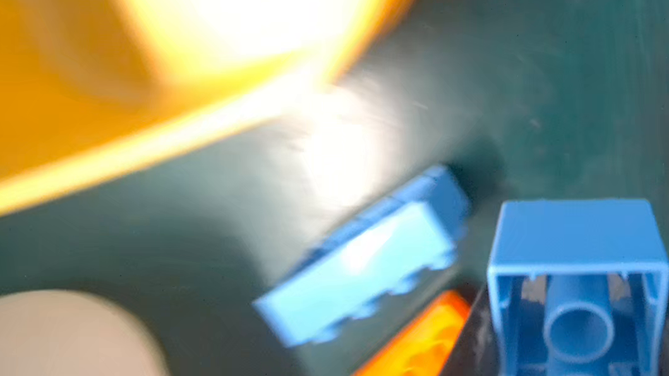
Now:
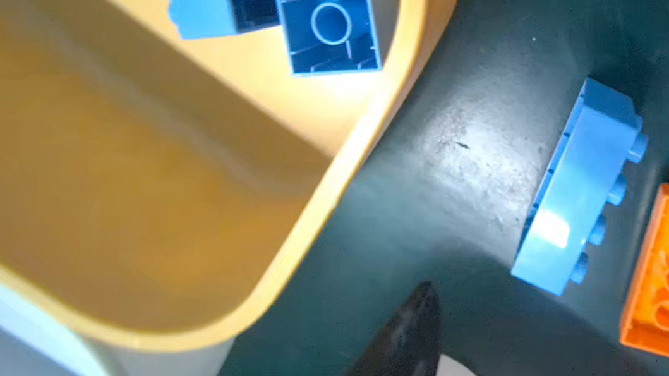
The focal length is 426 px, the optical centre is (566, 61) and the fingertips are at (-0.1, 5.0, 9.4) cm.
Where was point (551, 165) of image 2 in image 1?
[368, 218]
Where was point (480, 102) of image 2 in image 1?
[341, 122]
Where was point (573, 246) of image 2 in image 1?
[335, 308]
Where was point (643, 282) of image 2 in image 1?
[377, 368]
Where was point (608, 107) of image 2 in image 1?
[440, 202]
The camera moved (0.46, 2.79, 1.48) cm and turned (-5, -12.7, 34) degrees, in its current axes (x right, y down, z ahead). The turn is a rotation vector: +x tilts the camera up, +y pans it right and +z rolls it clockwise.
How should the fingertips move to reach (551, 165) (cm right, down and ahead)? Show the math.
In image 1: (368, 218)
Lens distortion: small
Corrected for the turn = (368, 218) rotated by (5, 12.7, -34) degrees = (572, 223)
Disparity in y = 223 - 165 = 58 px
Pixels from centre = 223 - 61 = 162 px
Depth = (focal length * move down - pixels from centre * move ahead) / disparity = (426 * 2.79 - 162 * 1.48) / 58 = (1188.54 - 239.76) / 58 = 948.78 / 58 = 16.4 cm
Right of the camera ~ -0.6 cm
Down from the camera ~ 3.7 cm
From the fingertips = (right, down, depth) - fingertips = (-0.6, 3.7, 16.4) - (-0.1, 5.0, 9.4) = (-0.5, -1.3, 7.0) cm
Between the fingers? no
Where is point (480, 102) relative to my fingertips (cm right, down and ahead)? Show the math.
In image 1: (341, 122)
Lens distortion: small
Corrected for the turn = (341, 122) rotated by (5, 12.7, -34) degrees = (503, 162)
Disparity in y = 162 - 102 = 60 px
Pixels from centre = 162 - 61 = 101 px
Depth = (focal length * move down - pixels from centre * move ahead) / disparity = (426 * 2.79 - 101 * 1.48) / 60 = (1188.54 - 149.48) / 60 = 1039.06 / 60 = 17.3 cm
Right of the camera ~ -3.5 cm
Down from the camera ~ 1.5 cm
From the fingertips = (right, down, depth) - fingertips = (-3.5, 1.5, 17.3) - (-0.1, 5.0, 9.4) = (-3.4, -3.5, 7.9) cm
Between the fingers? no
